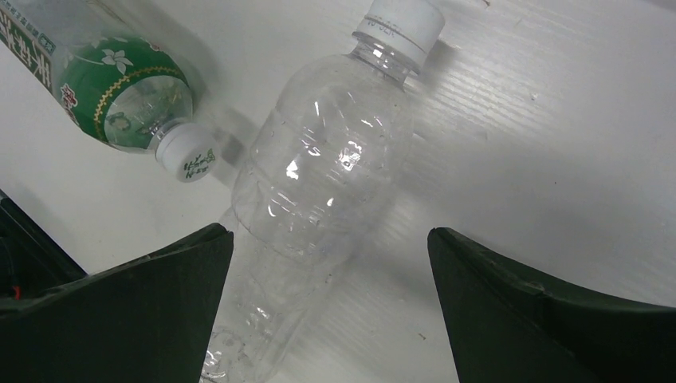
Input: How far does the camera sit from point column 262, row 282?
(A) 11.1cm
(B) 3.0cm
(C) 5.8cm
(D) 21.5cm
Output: D
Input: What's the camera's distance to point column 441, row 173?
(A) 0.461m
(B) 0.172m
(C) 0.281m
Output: B
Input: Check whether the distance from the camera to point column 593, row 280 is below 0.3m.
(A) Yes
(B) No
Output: A
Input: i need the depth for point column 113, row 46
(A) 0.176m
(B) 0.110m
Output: A
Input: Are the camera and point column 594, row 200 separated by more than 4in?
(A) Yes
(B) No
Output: A
